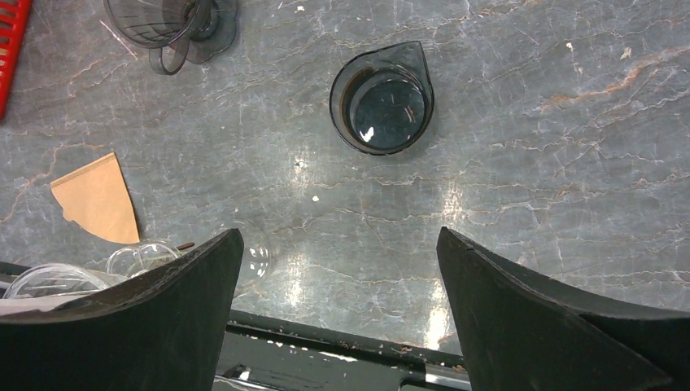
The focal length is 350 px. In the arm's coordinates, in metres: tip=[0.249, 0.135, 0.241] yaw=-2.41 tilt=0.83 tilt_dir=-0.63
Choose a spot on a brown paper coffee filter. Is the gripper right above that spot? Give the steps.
Brown paper coffee filter: at (89, 191)
Where the gripper would land: (389, 195)
Error right in the image ≈ -0.389 m
Error up in the image ≈ 0.002 m
Image right, in the arm's axes = (cos(yaw), sin(yaw)) = (cos(-2.41), sin(-2.41)) = (-0.744, -0.668)
Image up, in the arm's axes = (-sin(yaw), cos(yaw)) = (0.668, -0.744)
Move = error right · image right + error up · image up = -0.389 · (-0.744, -0.668) + 0.002 · (0.668, -0.744) = (0.291, 0.258) m
Goal = tip + move = (0.249, 0.135) + (0.291, 0.258) = (0.540, 0.393) m
Distance to move = √(0.291² + 0.258²) = 0.389 m
Lined up (within 0.02 m)? 0.389 ≥ 0.02, so no
